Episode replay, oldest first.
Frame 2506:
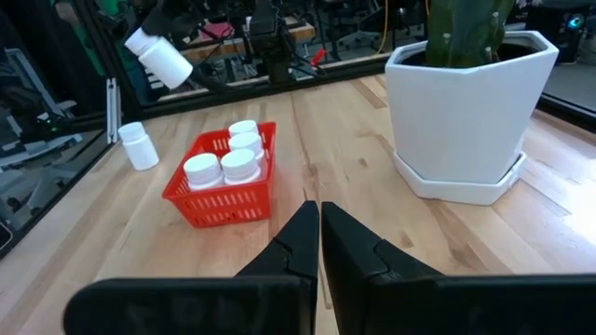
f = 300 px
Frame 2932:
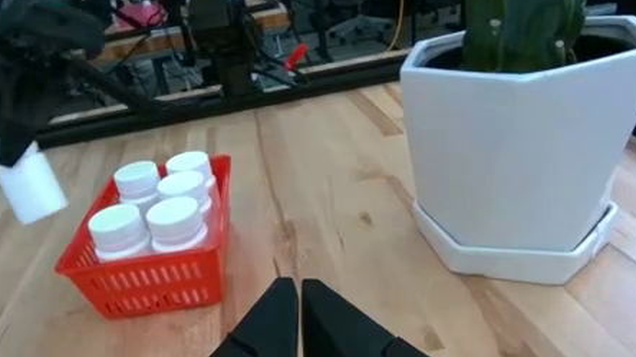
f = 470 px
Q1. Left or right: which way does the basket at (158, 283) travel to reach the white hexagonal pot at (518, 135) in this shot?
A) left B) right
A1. B) right

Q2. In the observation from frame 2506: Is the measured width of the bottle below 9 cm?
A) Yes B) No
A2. A) Yes

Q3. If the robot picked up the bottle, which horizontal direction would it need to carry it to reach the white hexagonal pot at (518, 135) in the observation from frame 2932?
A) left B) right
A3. B) right

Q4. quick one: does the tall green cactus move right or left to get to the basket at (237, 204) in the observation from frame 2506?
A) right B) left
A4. B) left

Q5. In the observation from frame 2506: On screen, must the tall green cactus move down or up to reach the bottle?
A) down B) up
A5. A) down

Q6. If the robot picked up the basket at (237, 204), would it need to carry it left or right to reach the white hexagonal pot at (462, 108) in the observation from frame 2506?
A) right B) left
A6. A) right

